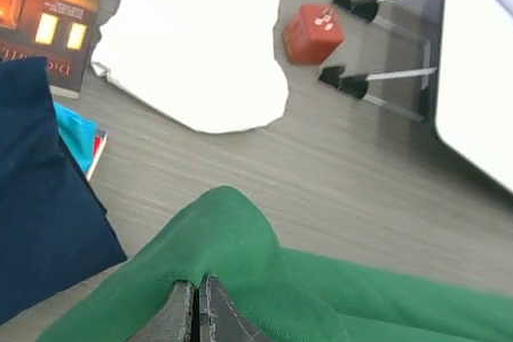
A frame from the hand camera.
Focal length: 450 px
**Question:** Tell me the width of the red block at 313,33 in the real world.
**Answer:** 8.2 cm

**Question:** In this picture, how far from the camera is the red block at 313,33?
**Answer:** 58.4 cm

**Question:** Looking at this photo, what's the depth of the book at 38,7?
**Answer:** 53.3 cm

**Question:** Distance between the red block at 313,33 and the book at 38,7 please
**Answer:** 34.4 cm

